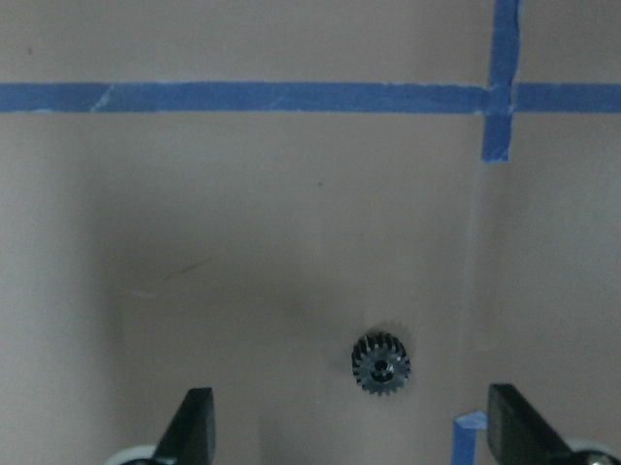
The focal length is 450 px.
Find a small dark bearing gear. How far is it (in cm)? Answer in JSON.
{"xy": [380, 362], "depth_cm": 17.1}
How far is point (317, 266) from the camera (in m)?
0.169
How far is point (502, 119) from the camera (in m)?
0.157
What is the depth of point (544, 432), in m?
0.114
